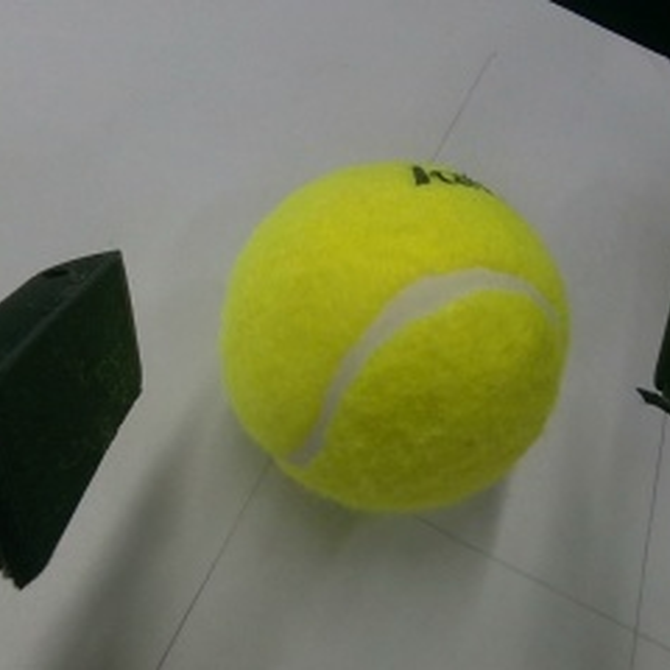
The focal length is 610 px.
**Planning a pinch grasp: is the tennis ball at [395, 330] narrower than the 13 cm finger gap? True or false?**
True

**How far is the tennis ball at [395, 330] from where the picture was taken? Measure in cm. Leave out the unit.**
9

